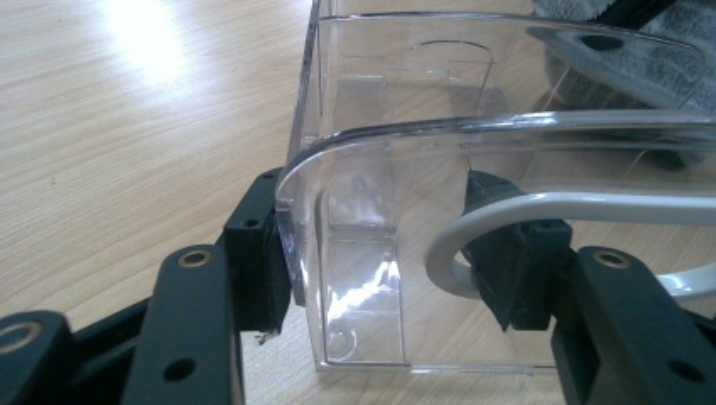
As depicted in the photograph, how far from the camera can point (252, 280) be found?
0.264 feet

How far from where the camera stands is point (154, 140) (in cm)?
25.4

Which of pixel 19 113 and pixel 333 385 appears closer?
pixel 333 385

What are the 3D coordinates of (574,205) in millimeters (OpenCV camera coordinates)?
(46, 1, 78)

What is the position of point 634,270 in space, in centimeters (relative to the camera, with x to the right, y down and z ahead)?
(5.3, 1.3, 6.9)

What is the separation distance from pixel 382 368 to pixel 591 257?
12.4cm

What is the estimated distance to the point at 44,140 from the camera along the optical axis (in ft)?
0.815

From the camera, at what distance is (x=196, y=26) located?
0.355 m

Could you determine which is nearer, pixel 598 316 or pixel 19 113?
pixel 598 316

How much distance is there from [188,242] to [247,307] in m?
0.142

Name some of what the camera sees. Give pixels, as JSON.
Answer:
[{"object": "clear wall", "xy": [338, 252]}, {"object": "white cable", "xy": [541, 211]}]

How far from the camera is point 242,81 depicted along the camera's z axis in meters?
0.303

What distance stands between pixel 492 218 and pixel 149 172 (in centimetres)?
22.8

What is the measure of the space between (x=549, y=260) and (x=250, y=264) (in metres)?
0.064

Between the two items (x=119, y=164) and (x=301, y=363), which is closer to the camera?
(x=301, y=363)

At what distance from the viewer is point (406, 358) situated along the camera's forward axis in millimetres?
174

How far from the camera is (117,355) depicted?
65 mm

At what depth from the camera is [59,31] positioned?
0.335 meters
